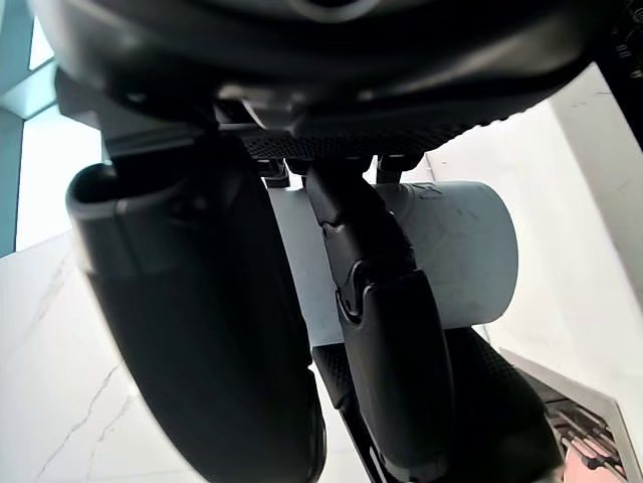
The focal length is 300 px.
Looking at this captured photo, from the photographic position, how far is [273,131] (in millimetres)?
69

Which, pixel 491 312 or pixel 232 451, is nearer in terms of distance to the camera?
pixel 232 451

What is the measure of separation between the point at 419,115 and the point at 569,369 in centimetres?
36.7

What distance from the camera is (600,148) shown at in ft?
0.670

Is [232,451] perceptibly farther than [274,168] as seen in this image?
No

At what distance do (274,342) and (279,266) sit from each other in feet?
0.051

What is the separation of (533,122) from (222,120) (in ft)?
0.920

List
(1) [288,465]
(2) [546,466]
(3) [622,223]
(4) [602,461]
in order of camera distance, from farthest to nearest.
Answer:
(4) [602,461] > (3) [622,223] > (2) [546,466] > (1) [288,465]

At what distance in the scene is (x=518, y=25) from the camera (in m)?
0.043

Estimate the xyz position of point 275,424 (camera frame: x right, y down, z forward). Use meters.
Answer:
(-0.011, 0.038, 0.065)

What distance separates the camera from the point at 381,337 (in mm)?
75

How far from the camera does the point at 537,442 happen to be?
0.316 feet

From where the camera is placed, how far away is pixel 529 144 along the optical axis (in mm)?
267

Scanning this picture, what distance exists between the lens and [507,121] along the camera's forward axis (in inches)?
11.81

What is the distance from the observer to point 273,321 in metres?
0.062

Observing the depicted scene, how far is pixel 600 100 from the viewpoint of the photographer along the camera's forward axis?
0.685ft

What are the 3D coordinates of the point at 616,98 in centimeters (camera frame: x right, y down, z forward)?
(20.2, -10.3, 20.8)

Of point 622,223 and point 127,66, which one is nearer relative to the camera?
point 127,66

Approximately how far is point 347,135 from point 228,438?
68 millimetres

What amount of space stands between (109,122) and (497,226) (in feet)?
0.410

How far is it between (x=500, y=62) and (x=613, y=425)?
1.080ft

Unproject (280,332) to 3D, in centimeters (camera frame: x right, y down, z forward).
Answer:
(-1.0, 1.8, 6.4)

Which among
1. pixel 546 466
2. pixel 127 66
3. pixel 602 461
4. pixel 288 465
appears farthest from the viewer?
pixel 602 461
